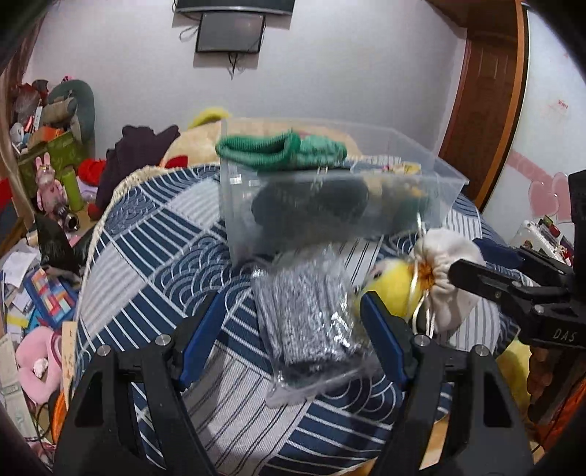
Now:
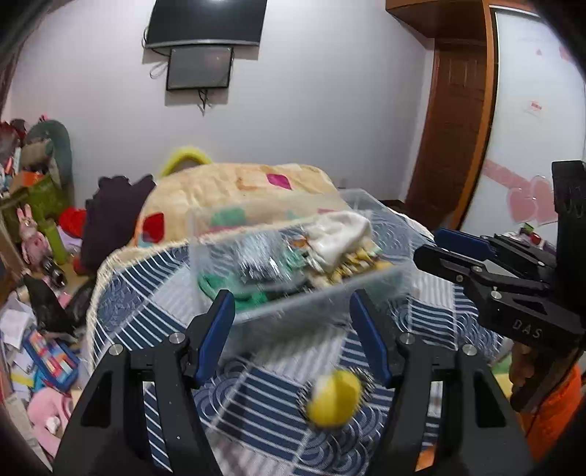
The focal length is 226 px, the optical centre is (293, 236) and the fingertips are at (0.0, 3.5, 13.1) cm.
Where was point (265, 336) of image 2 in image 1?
[290, 241]
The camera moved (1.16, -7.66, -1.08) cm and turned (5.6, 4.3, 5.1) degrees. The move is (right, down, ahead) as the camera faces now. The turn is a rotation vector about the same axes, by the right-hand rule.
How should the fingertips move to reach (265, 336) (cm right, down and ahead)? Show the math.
Same point in image 1: (290, 241)
Lens distortion: too large to triangulate
Depth by eye: about 18.3 cm
Right of the camera: about -2.5 cm
Down from the camera: about 8.7 cm
Offset = (right, down, depth) - fingertips = (-2.5, 8.7, 18.3) - (0.0, 3.5, 13.1) = (-2.5, 5.2, 5.2) cm
Between the fingers? no
